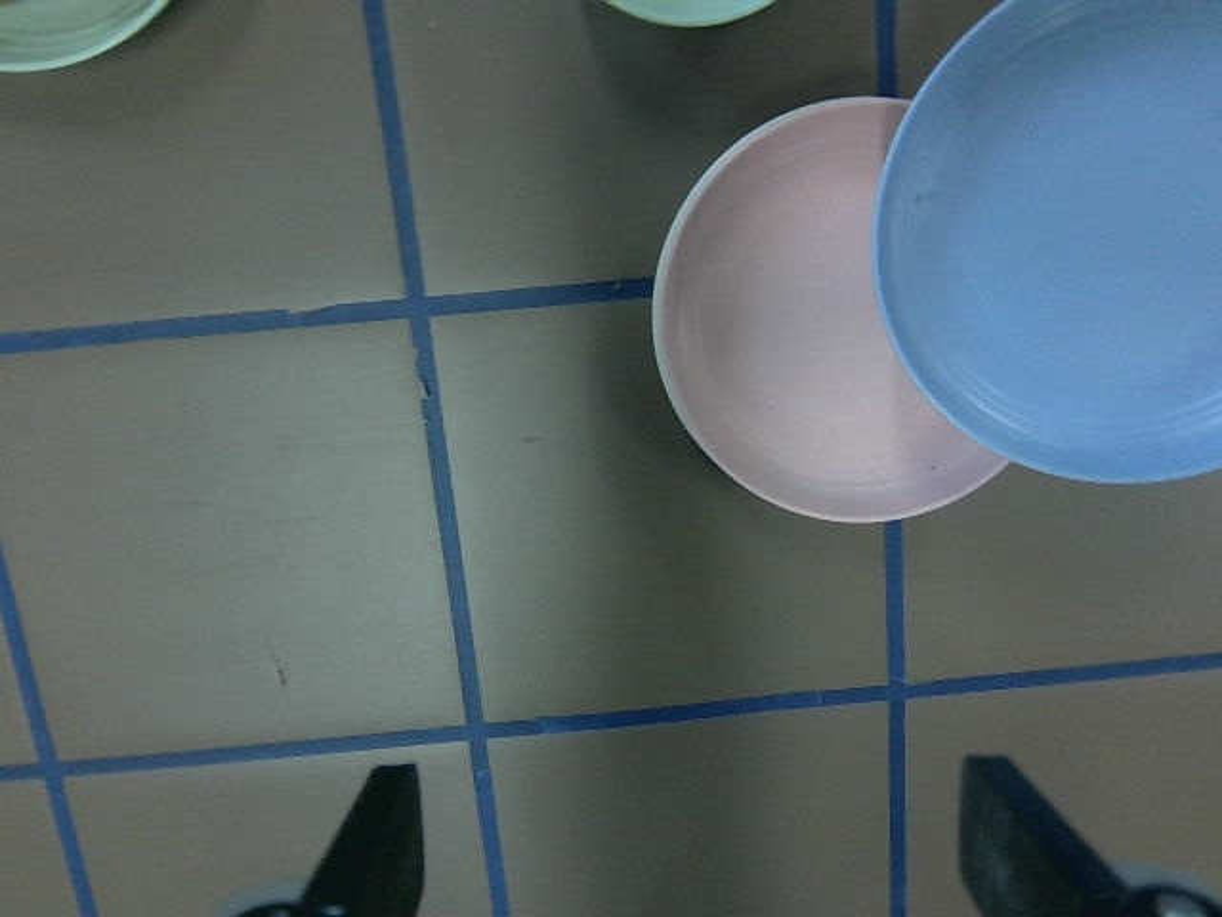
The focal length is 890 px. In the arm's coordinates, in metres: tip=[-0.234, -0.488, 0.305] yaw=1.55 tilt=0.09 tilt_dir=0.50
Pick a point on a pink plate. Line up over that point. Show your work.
Pink plate: pixel (787, 381)
Spot straight below the gripper: (617, 459)
Error right in the image ≈ 0.088 m
Error up in the image ≈ 0.041 m
Image right, in the arm's axes = (cos(yaw), sin(yaw)) = (cos(1.55), sin(1.55)) = (0.021, 1.000)
Image up, in the arm's axes = (-sin(yaw), cos(yaw)) = (-1.000, 0.021)
Move = error right × image right + error up × image up = 0.088 × (0.021, 1.000) + 0.041 × (-1.000, 0.021) = (-0.039, 0.089) m
New position = tip + move = (-0.234, -0.488) + (-0.039, 0.089) = (-0.273, -0.399) m
Distance to move = √((-0.039)² + 0.089²) = 0.097 m
Lined up before the move (within 0.02 m)? 0.097 ≥ 0.02, so no
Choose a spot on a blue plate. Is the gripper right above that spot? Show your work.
Blue plate: pixel (1051, 220)
Spot straight below the gripper: (617, 459)
Error right in the image ≈ 0.189 m
Error up in the image ≈ 0.115 m
Image right, in the arm's axes = (cos(yaw), sin(yaw)) = (cos(1.55), sin(1.55)) = (0.021, 1.000)
Image up, in the arm's axes = (-sin(yaw), cos(yaw)) = (-1.000, 0.021)
Move = error right × image right + error up × image up = 0.189 × (0.021, 1.000) + 0.115 × (-1.000, 0.021) = (-0.111, 0.191) m
New position = tip + move = (-0.234, -0.488) + (-0.111, 0.191) = (-0.345, -0.297) m
Distance to move = √((-0.111)² + 0.191²) = 0.221 m
Lined up (within 0.02 m)? 0.221 ≥ 0.02, so no
